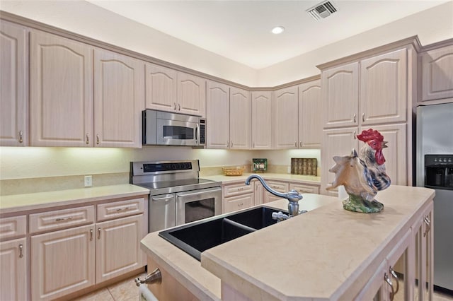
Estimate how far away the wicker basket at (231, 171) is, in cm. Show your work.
Endpoints: (222, 171), (244, 170)
Physical size ≈ 34.3 cm
Size in the image = √((244 - 222)² + (171 - 170)²) = 22 px
Focal length ≈ 220 px
Distance from the camera = focal length × physical size / size in the image = 220 × 34.3 / 22 = 343.0 cm
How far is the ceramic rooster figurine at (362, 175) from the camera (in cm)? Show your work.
Endpoints: (365, 129), (365, 213)
Physical size ≈ 35.2 cm
Size in the image = 213 - 129 = 84 px
Distance from the camera = focal length × physical size / size in the image = 220 × 35.2 / 84 = 92.2 cm
